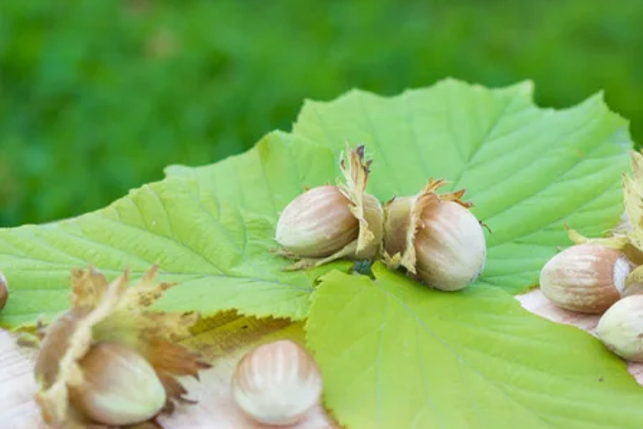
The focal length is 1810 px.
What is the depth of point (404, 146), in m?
0.44
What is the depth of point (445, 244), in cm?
37.8
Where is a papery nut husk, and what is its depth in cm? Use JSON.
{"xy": [111, 327], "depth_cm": 35.0}
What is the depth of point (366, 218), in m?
0.38
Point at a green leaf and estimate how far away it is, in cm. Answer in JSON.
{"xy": [489, 160], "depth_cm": 43.9}
